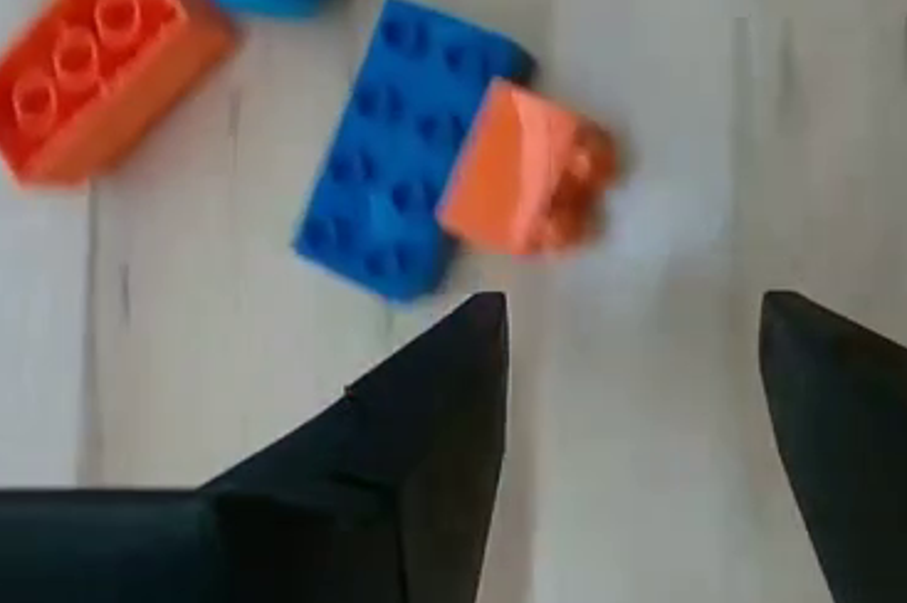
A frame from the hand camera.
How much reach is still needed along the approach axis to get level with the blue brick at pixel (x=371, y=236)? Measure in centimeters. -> 6.8
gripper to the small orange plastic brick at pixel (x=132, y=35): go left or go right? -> left
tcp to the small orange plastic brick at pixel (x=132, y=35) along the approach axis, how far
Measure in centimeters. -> 9.9
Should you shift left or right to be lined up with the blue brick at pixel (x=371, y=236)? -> left
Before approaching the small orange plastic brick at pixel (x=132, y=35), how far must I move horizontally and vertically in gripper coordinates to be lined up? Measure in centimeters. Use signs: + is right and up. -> -11.5, 2.5
